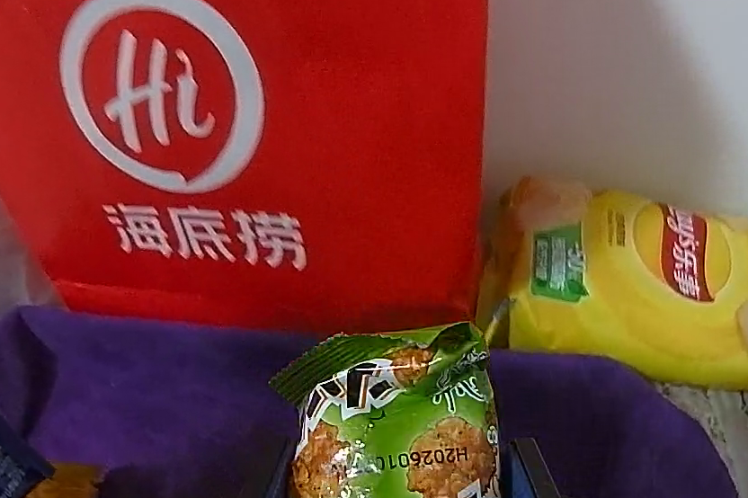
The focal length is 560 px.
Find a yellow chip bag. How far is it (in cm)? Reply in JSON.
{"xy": [651, 284], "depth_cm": 25.1}
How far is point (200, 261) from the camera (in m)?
0.227
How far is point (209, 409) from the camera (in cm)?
25.8
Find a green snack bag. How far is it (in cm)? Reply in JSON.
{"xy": [399, 473], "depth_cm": 9.7}
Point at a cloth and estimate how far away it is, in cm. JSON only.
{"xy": [164, 373], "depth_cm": 26.4}
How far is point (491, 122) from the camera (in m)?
0.296
